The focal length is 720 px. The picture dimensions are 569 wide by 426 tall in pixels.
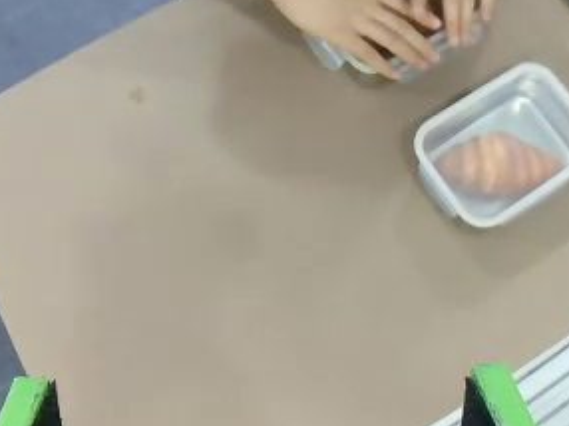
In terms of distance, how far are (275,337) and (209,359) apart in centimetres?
7.3

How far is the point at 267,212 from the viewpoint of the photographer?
0.80 meters

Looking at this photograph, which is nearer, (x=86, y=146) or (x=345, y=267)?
(x=345, y=267)

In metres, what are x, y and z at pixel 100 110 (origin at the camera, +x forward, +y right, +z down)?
(0.843, -0.221, -0.123)

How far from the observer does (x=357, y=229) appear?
0.79 metres

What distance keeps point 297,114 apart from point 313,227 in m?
0.14

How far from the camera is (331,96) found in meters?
0.84

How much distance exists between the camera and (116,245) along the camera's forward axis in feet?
2.60

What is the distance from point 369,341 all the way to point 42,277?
0.37 metres

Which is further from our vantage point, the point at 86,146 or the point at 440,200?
the point at 86,146

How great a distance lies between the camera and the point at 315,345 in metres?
0.75

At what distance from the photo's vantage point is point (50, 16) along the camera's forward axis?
195.3cm

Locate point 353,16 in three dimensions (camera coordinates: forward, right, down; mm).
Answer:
(725, 72, -202)

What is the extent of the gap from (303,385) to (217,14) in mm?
460

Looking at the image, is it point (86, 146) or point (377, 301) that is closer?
point (377, 301)

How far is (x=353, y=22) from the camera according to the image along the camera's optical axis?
2.388ft

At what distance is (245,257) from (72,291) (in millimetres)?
198

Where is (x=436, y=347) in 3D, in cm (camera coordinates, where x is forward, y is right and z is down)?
(74.5, 16.1, 14.2)

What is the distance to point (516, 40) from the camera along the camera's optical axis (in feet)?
2.79

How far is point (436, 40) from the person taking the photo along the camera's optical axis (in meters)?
0.81

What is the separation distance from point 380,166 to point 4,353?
125.4cm
